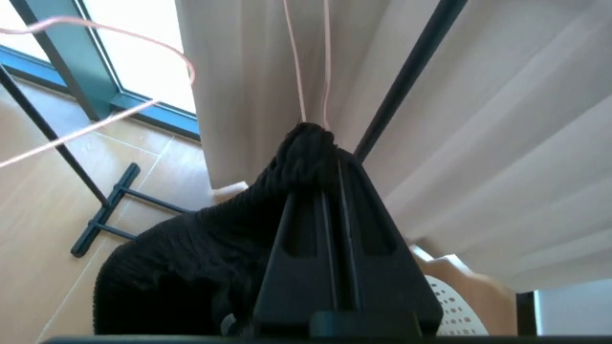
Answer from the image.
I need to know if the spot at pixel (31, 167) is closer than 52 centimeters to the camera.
no

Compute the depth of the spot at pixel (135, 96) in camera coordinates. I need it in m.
Roughly 1.408 meters.

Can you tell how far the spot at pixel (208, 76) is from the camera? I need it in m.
I'd estimate 0.763 meters.

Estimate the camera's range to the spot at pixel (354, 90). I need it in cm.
64.6 centimeters.

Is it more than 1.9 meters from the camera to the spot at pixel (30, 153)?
no

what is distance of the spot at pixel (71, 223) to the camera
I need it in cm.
It's roughly 114.1 centimeters from the lens.

